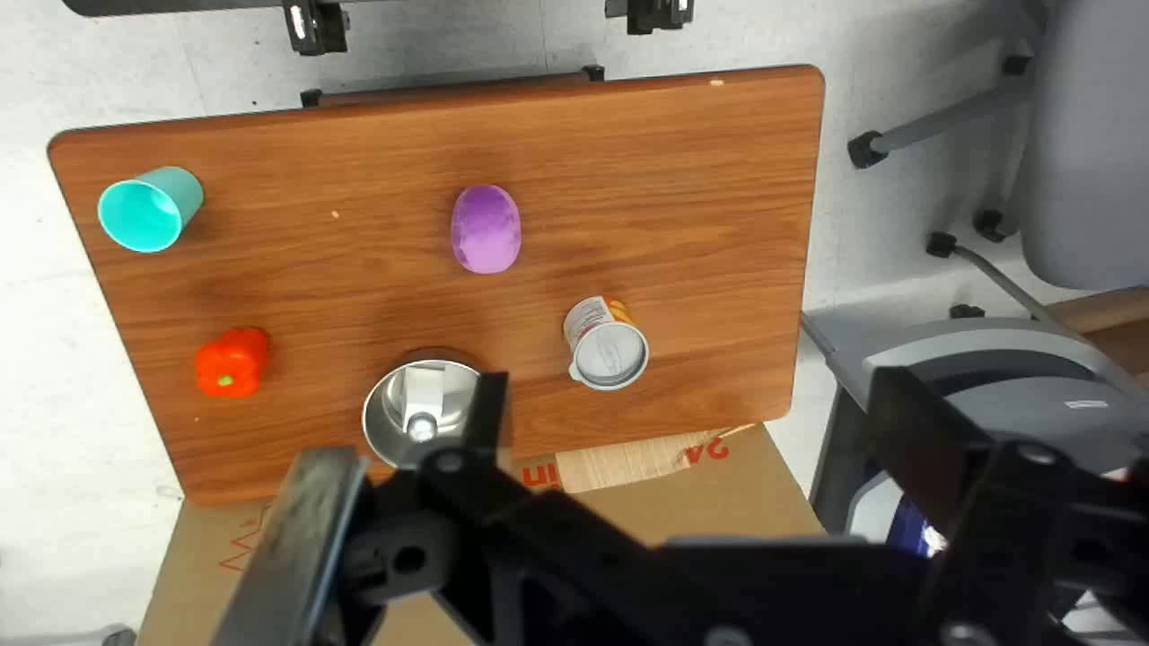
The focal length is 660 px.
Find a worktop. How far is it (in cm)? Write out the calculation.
Pixel: (700, 180)
Edge pixels: (115, 322), (808, 234)
Span in pixels = sqrt((808 - 115)**2 + (322 - 234)**2) = 699 px
Actual span ~ 58.9 cm
Depth = focal length * actual span / span in pixels = 660 * 58.9 / 699 = 55.6 cm
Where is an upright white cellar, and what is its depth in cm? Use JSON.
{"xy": [423, 394], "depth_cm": 55.4}
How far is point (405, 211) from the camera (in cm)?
53.0
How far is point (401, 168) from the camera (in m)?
0.515
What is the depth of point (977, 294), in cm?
156.1
